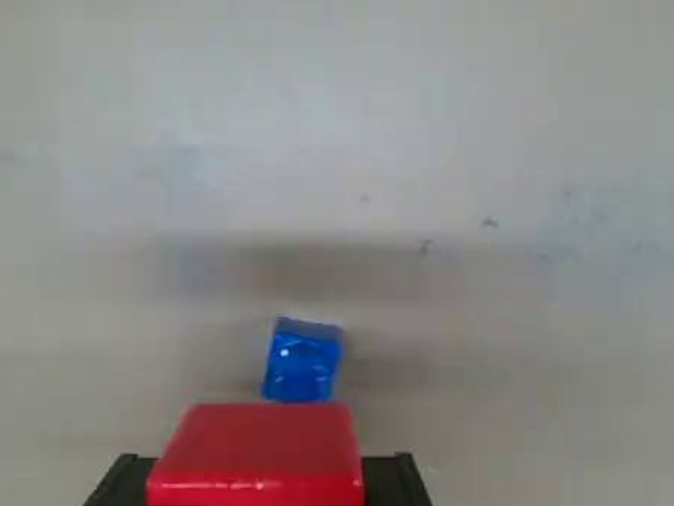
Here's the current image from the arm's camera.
- Give me the range from the camera to the spot at pixel (508,219). A rough figure will do. Use a full sentence.
- The image puts the spot at pixel (508,219) at a depth of 29 cm.
- From the camera, how far is the spot at pixel (551,124)? A rough figure will do. Use a full sentence.
- The camera is separated from the spot at pixel (551,124) by 28 cm.
- Need depth of the spot at pixel (567,286) from the camera. A rough figure will do. Use a full sentence.
- From the lens, the spot at pixel (567,286) is about 29 cm away.
- Compute the depth of the spot at pixel (595,119) in camera coordinates. A rough figure will do. Use a full sentence.
- The distance between the lens and the spot at pixel (595,119) is 28 cm.
